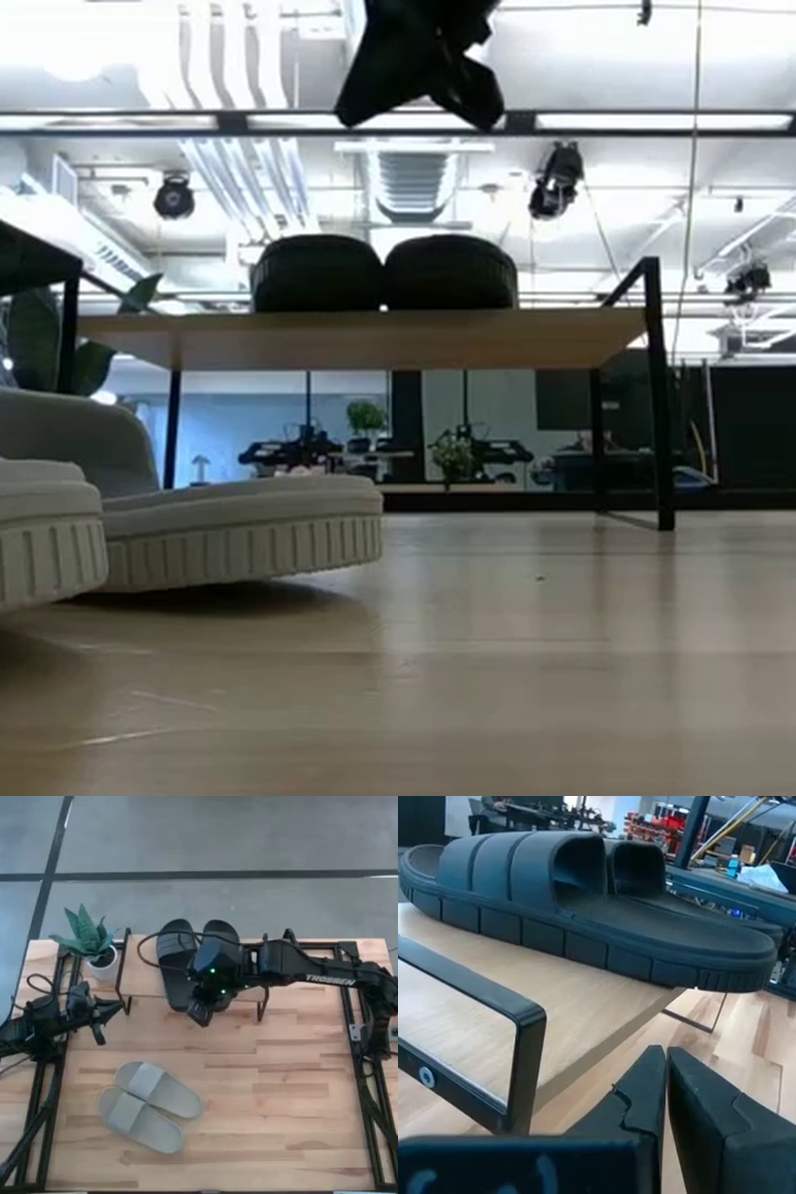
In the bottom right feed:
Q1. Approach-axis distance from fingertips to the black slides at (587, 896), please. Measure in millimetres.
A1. 185 millimetres

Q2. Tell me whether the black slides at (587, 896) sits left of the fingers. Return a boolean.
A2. true

